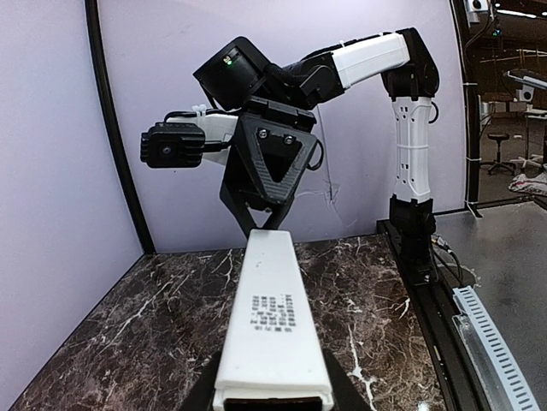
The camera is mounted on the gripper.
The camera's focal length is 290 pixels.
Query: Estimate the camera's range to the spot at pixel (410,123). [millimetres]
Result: 454 millimeters
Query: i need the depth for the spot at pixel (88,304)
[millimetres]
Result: 625 millimeters
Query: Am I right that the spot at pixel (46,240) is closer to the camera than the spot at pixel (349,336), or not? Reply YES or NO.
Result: NO
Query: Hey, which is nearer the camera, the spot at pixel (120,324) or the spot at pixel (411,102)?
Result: The spot at pixel (411,102)
